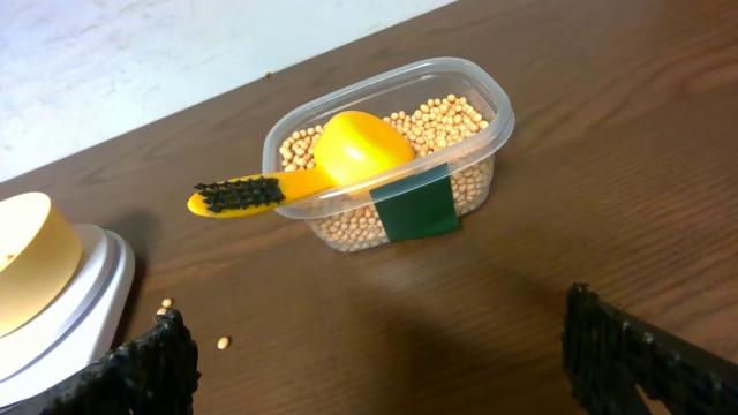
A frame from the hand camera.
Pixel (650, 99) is 0.0 centimetres above the table.
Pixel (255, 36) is 5.6 centimetres above the table.
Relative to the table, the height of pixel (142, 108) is 2.4 centimetres.
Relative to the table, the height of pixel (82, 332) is 2.4 centimetres.
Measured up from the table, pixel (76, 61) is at 10.9 centimetres.
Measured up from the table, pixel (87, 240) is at 4.1 centimetres.
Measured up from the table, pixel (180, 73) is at 4.8 centimetres.
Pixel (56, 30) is 14.8 centimetres above the table.
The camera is 20.5 centimetres above the table.
